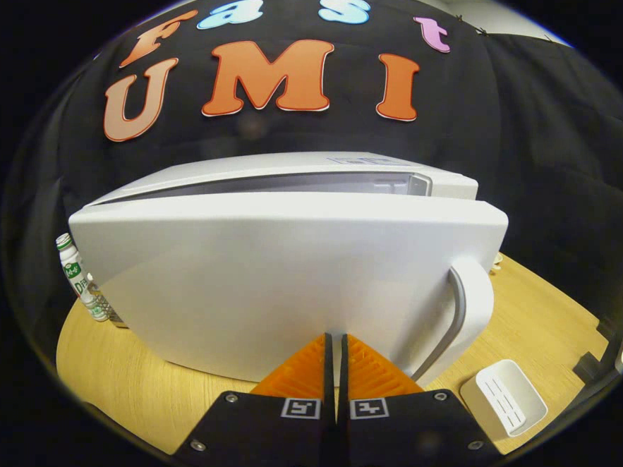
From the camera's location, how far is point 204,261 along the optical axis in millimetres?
122

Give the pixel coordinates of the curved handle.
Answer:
(466, 312)

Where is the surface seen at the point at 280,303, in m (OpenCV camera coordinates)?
(-0.020, 0.049, 0.135)

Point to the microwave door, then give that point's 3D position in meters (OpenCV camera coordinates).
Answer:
[286,276], at (-0.014, 0.027, 0.124)

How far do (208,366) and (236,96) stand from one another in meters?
0.662

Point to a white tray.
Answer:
[505,396]

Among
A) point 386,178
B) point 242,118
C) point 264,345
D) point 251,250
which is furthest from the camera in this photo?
point 242,118

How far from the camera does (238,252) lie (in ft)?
0.388

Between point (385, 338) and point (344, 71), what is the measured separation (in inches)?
28.46

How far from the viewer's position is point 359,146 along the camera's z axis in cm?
62.5

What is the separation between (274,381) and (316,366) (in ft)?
0.082

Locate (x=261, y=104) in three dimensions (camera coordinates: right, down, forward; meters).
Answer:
(-0.143, -0.396, 0.516)

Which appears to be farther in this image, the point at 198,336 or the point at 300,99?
the point at 300,99

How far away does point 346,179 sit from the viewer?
187 millimetres

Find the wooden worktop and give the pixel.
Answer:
(540, 312)

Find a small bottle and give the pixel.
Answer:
[78,280]

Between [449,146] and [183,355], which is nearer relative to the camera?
[183,355]

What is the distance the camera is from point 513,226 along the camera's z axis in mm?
709

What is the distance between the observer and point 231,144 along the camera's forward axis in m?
0.557

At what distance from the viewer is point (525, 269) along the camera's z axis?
1.261 feet

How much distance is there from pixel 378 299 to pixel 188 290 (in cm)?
12.3

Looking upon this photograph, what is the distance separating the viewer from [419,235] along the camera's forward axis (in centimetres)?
11.0
